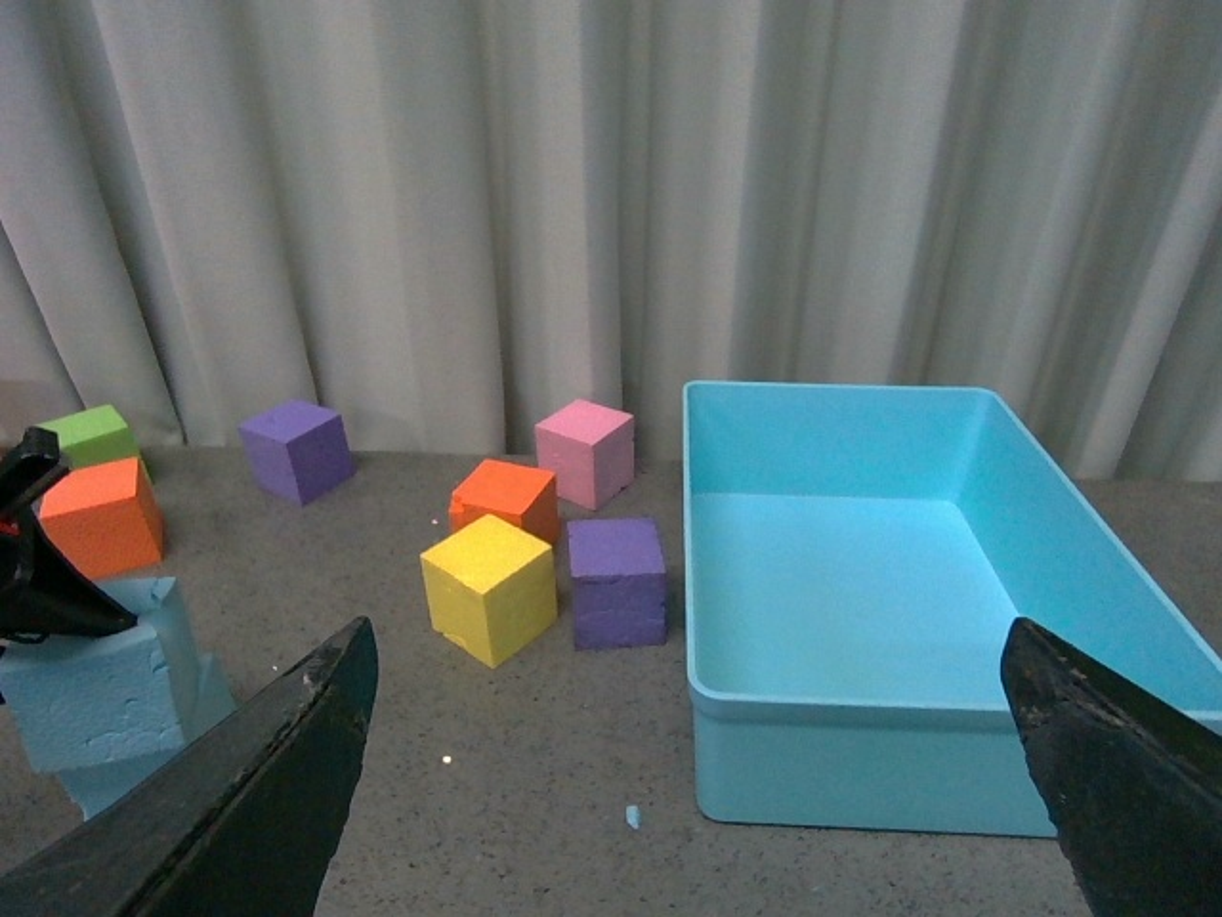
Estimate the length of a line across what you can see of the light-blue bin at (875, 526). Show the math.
Real size ~ 27.8 cm
Edge pixels: (688, 603), (1182, 617)
Apparent size = sqrt((1182 - 688)**2 + (617 - 603)**2) = 494 px
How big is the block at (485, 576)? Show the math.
Real size ~ 8.3 cm
Edge pixels: (456, 533), (528, 641)
Apparent size = sqrt((528 - 456)**2 + (641 - 533)**2) = 130 px
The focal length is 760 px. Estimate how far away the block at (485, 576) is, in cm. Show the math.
Distance = focal length * real size / apparent size = 760 * 8.3 / 130 = 48.5 cm
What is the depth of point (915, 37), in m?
0.545
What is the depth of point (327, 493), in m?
0.659
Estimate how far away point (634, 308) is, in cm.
68.0
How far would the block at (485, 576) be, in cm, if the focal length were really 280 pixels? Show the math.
Distance = focal length * real size / apparent size = 280 * 8.3 / 130 = 17.9 cm
